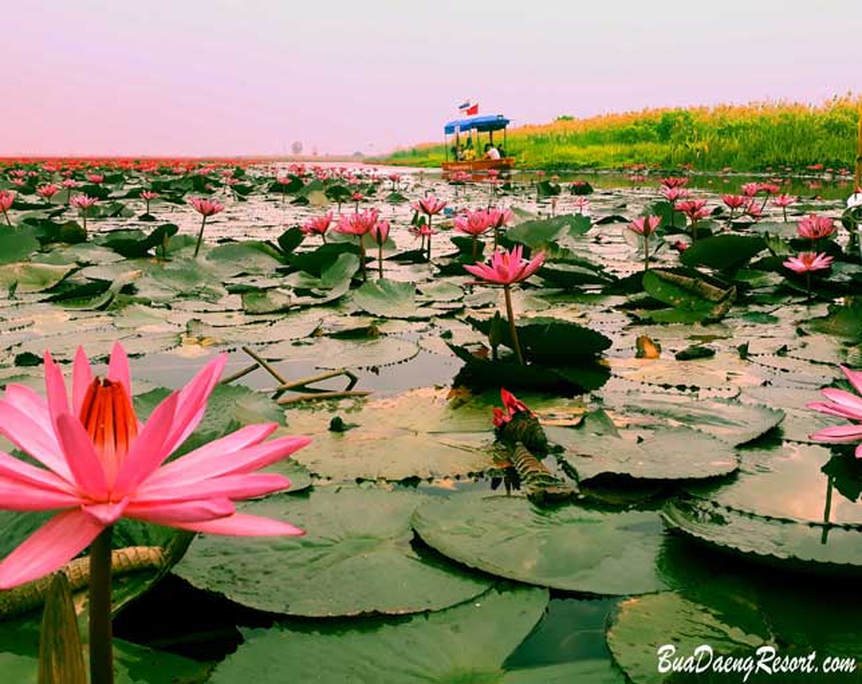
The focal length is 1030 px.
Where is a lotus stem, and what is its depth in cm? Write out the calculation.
Pixel: (322, 396)
Endpoints: (276, 401), (369, 392)
Size in the image = √((369 - 276)² + (401 - 392)²) = 93 px
Real size ≈ 15.0 cm
Depth = focal length · real size / size in the image = 1030 · 15.0 / 93 = 166.1 cm
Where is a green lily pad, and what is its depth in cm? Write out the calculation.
Pixel: (333, 559)
Endpoints: (185, 557), (488, 581)
Size in the image = √((488 - 185)² + (581 - 557)²) = 304 px
Real size ≈ 33.7 cm
Depth = focal length · real size / size in the image = 1030 · 33.7 / 304 = 114.2 cm
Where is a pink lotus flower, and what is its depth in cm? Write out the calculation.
Pixel: (507, 278)
Endpoints: (506, 251), (519, 362)
Size in the image = √((519 - 506)² + (362 - 251)²) = 112 px
Real size ≈ 18.1 cm
Depth = focal length · real size / size in the image = 1030 · 18.1 / 112 = 166.5 cm
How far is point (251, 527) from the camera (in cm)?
85.4
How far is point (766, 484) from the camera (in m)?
1.30
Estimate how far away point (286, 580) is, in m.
1.12
